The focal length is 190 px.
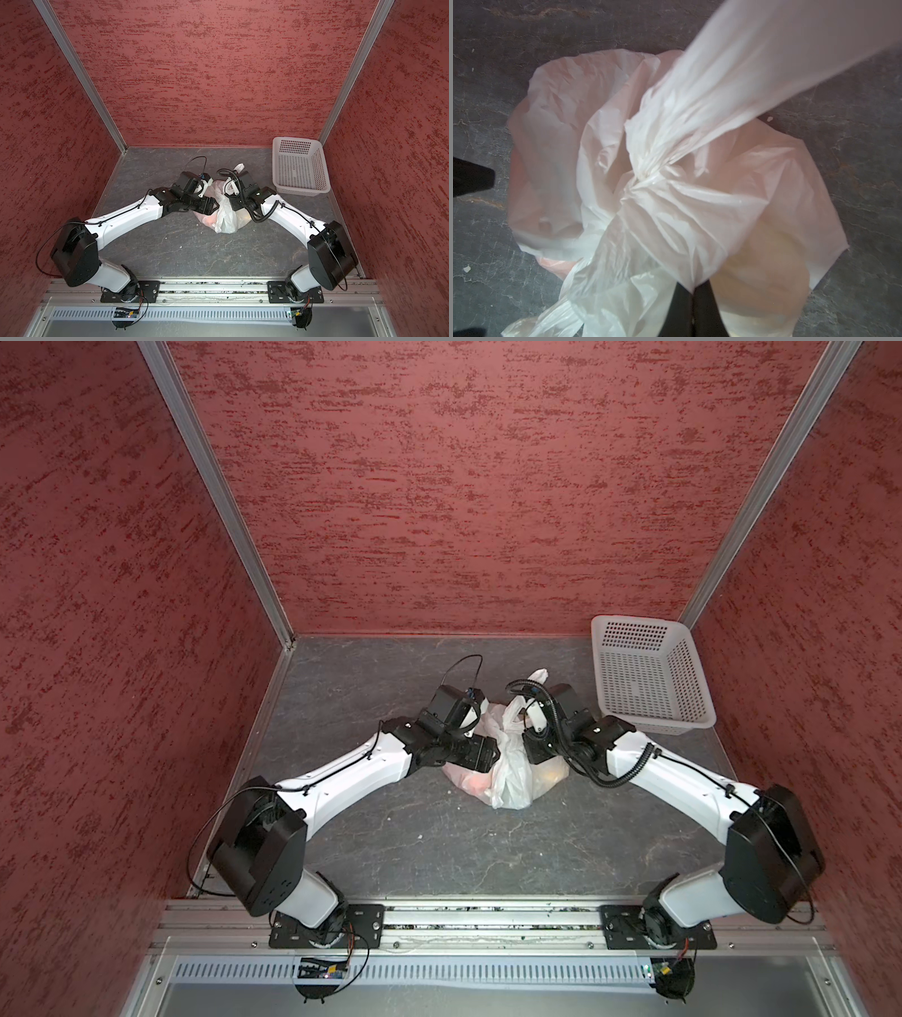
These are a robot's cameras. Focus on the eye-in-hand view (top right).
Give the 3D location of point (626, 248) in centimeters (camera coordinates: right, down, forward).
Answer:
(-2.4, 3.5, 9.1)

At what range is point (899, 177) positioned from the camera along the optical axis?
0.192 metres

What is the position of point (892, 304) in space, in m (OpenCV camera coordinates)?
(0.216, 0.127, 0.178)

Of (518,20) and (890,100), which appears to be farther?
(518,20)

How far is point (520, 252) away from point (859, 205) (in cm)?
39.4

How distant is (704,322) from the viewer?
0.060 metres

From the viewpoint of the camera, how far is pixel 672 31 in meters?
0.258

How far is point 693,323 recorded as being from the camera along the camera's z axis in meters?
0.066

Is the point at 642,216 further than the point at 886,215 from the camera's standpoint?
No

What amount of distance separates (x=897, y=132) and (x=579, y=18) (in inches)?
17.13

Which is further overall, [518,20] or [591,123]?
[518,20]

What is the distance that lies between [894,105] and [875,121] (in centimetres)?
2.9

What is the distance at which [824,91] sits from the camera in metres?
0.217

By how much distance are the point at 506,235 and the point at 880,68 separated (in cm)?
49.4

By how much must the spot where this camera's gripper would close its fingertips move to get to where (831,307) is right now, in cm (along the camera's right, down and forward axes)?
(15.1, 8.4, 9.0)

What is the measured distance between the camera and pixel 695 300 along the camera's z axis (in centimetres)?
6.9

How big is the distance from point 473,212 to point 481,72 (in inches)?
7.37

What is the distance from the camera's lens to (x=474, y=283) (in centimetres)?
24.4

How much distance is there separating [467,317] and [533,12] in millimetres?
385

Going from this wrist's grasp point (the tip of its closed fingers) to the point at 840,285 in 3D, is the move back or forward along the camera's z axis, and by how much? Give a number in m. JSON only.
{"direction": "forward", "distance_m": 0.091}

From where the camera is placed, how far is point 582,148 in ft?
0.329

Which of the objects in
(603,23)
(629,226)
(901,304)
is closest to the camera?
(629,226)

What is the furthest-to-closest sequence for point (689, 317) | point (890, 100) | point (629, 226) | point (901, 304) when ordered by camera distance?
point (890, 100)
point (901, 304)
point (629, 226)
point (689, 317)

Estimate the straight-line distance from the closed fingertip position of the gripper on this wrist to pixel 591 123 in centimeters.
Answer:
8.9

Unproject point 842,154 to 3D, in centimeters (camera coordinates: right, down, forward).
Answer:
(19.0, -1.5, 20.4)

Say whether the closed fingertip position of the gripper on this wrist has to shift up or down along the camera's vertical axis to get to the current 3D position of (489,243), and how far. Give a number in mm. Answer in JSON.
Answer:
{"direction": "down", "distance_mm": 37}

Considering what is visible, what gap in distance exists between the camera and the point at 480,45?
30.0 cm
